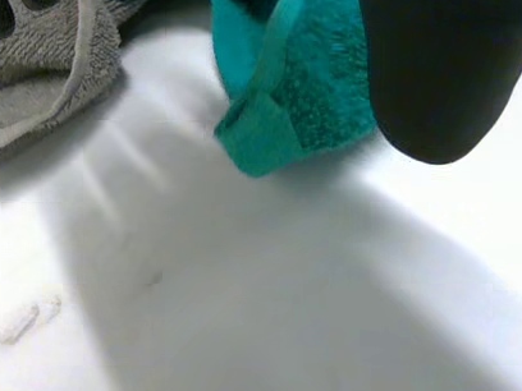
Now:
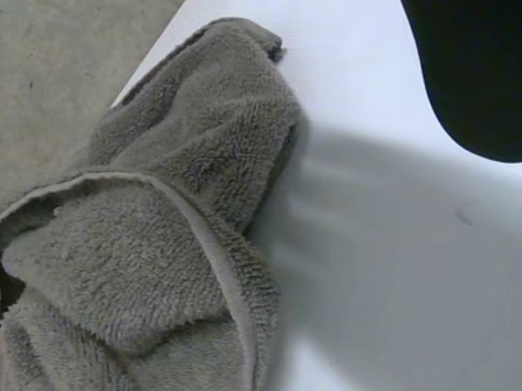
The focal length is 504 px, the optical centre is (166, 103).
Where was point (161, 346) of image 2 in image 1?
[8, 87]
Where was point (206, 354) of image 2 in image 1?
[41, 94]
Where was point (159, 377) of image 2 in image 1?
out of view
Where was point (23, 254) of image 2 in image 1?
out of view
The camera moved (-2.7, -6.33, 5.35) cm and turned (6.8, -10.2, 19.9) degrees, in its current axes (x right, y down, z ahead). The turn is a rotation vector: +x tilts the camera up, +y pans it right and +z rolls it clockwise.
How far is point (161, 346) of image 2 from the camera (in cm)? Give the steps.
Match in image 1: (8, 87)
Lens distortion: small
Without the rotation = (8, 87) rotated by (-6.8, 10.2, -19.9) degrees = (114, 183)
Parallax in y = 183 - 346 = -163 px
Pixels from centre = 183 - 103 = 80 px
Depth = (focal length · move down - pixels from centre · move ahead) / parallax = (504 · (-6.33) - 80 · 5.35) / (-163) = (-3190.32 - 428) / (-163) = -3618.32 / (-163) = 22.2 cm
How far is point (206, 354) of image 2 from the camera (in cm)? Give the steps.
Match in image 1: (41, 94)
Lens distortion: small
Without the rotation = (41, 94) rotated by (-6.8, 10.2, -19.9) degrees = (145, 180)
Parallax in y = 180 - 354 = -174 px
Pixels from centre = 180 - 103 = 77 px
Depth = (focal length · move down - pixels from centre · move ahead) / parallax = (504 · (-6.33) - 77 · 5.35) / (-174) = (-3190.32 - 411.95) / (-174) = -3602.27 / (-174) = 20.7 cm
